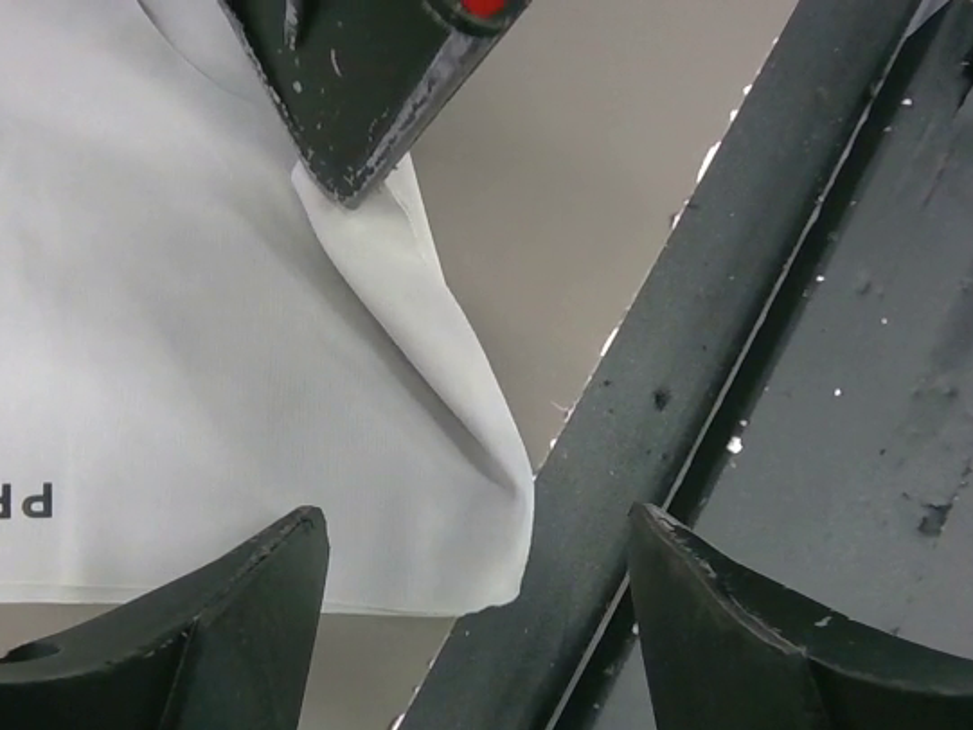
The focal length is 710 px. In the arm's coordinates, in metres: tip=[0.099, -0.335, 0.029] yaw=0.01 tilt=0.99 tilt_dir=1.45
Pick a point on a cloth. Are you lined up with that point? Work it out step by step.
Cloth: pixel (155, 349)
Going straight down, the gripper lands at: (460, 521)
Gap right in the picture ~ -0.071 m
Gap up in the picture ~ 0.038 m
Picture right, in the arm's axes = (cos(yaw), sin(yaw)) = (cos(0.01), sin(0.01)) = (1.000, 0.010)
Picture up, in the arm's axes = (-sin(yaw), cos(yaw)) = (-0.010, 1.000)
Move = gap right * picture right + gap up * picture up = -0.071 * (1.000, 0.010) + 0.038 * (-0.010, 1.000) = (-0.071, 0.037) m
Target = tip + move = (0.099, -0.335) + (-0.071, 0.037) = (0.028, -0.298) m
Distance to move = sqrt((-0.071)**2 + 0.037**2) = 0.080 m
Lined up (within 0.02 m)? 0.080 >= 0.02, so no
